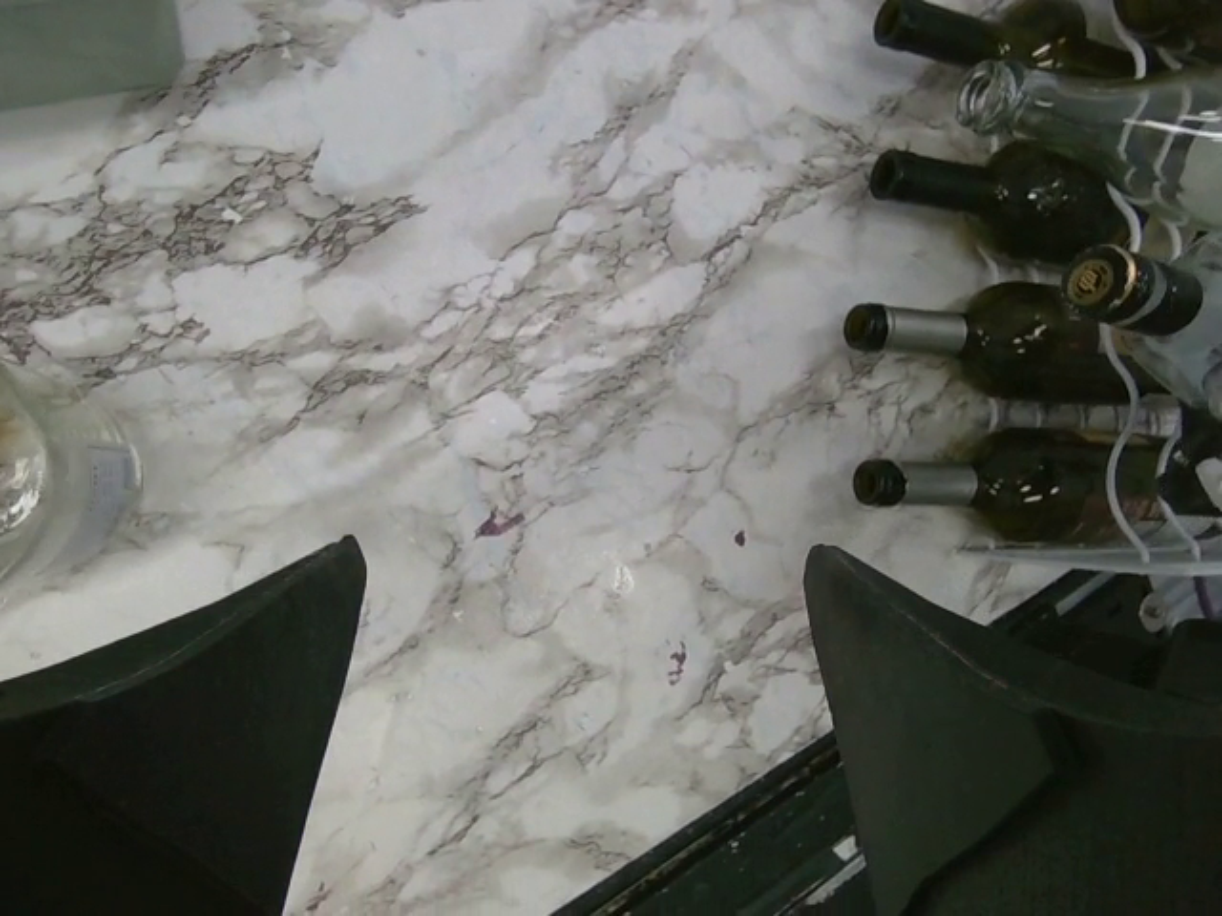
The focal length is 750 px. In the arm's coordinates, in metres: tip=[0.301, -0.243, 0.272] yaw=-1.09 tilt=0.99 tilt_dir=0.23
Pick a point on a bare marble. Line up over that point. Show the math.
Bare marble: at (478, 287)
Where the gripper would land: (427, 535)
Offset right in the picture ~ 0.023 m
Offset up in the picture ~ 0.131 m
Picture right, in the arm's axes = (cos(yaw), sin(yaw)) = (cos(-1.09), sin(-1.09)) = (0.462, -0.887)
Picture up, in the arm's axes = (-sin(yaw), cos(yaw)) = (0.887, 0.462)
Move = offset right * picture right + offset up * picture up = 0.023 * (0.462, -0.887) + 0.131 * (0.887, 0.462) = (0.127, 0.040) m
Goal = tip + move = (0.301, -0.243) + (0.127, 0.040) = (0.428, -0.203) m
Distance to move = sqrt(0.127**2 + 0.040**2) = 0.133 m
Lined up before moving (within 0.02 m)? 0.133 >= 0.02, so no
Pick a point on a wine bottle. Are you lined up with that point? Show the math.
Wine bottle: at (1020, 348)
Where the gripper would land: (427, 535)
Offset right in the picture ~ 0.338 m
Offset up in the picture ~ 0.110 m
Picture right, in the arm's axes = (cos(yaw), sin(yaw)) = (cos(-1.09), sin(-1.09)) = (0.462, -0.887)
Picture up, in the arm's axes = (-sin(yaw), cos(yaw)) = (0.887, 0.462)
Move = offset right * picture right + offset up * picture up = 0.338 * (0.462, -0.887) + 0.110 * (0.887, 0.462) = (0.254, -0.249) m
Goal = tip + move = (0.301, -0.243) + (0.254, -0.249) = (0.555, -0.492) m
Distance to move = sqrt(0.254**2 + (-0.249)**2) = 0.356 m
Lined up (within 0.02 m)? 0.356 >= 0.02, so no
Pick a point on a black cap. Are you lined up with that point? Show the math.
Black cap: at (1117, 287)
Where the gripper would land: (427, 535)
Offset right in the picture ~ 0.217 m
Offset up in the picture ~ 0.091 m
Picture right, in the arm's axes = (cos(yaw), sin(yaw)) = (cos(-1.09), sin(-1.09)) = (0.462, -0.887)
Picture up, in the arm's axes = (-sin(yaw), cos(yaw)) = (0.887, 0.462)
Move = offset right * picture right + offset up * picture up = 0.217 * (0.462, -0.887) + 0.091 * (0.887, 0.462) = (0.181, -0.150) m
Goal = tip + move = (0.301, -0.243) + (0.181, -0.150) = (0.482, -0.393) m
Distance to move = sqrt(0.181**2 + (-0.150)**2) = 0.235 m
Lined up (within 0.02 m)? 0.235 >= 0.02, so no
